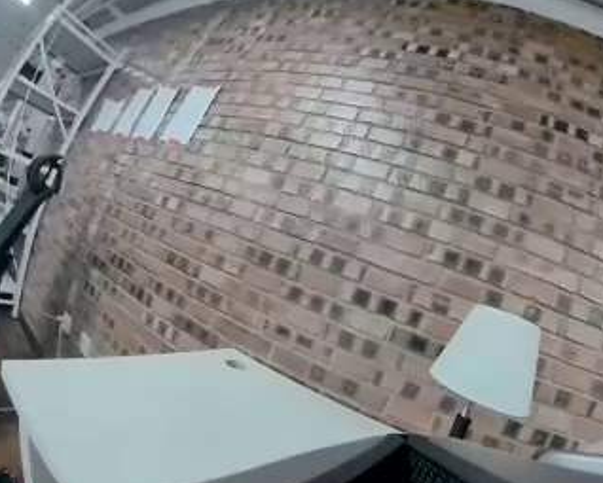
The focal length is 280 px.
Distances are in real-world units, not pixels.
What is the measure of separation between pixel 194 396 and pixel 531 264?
0.834 meters

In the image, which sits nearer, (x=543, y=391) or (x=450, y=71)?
(x=543, y=391)

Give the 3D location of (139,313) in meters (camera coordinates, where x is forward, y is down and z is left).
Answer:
(1.110, 0.255, 0.646)

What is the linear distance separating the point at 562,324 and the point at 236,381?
2.707 ft

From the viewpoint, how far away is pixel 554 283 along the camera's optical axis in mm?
530

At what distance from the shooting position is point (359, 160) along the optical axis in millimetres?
876

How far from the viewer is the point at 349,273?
0.781 meters

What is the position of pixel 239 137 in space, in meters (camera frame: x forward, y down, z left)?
(1.127, -0.392, 0.241)

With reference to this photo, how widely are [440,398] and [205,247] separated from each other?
2.908 feet

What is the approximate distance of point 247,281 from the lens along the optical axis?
3.016 ft

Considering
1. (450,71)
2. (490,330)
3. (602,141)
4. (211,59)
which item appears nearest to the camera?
(490,330)

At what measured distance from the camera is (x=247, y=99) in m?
1.188

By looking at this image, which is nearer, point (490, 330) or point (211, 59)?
point (490, 330)

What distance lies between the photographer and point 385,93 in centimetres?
92.0

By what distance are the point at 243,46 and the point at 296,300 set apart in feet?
4.159

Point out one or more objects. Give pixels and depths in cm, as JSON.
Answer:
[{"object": "table", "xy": [156, 408], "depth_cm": 42.7}]

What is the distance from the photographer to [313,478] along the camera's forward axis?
0.199ft

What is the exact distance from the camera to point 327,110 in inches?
39.12
